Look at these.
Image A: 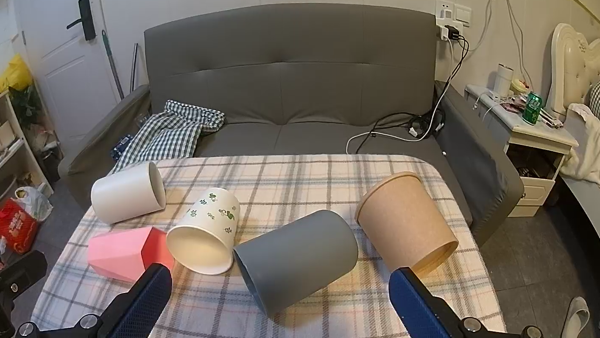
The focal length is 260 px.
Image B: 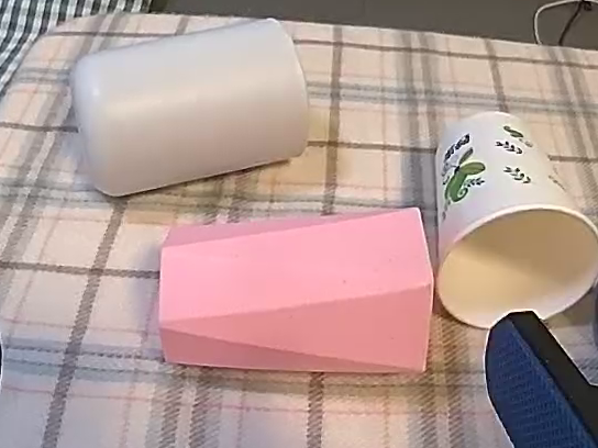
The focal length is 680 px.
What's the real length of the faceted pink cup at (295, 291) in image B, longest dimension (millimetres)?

approximately 96 mm

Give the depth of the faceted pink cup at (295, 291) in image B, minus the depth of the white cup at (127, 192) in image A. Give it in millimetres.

-79 mm

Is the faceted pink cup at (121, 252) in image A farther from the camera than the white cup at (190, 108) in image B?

no

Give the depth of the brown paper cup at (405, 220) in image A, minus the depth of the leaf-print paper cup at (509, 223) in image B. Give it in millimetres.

-40 mm

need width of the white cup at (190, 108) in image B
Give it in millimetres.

approximately 69 mm

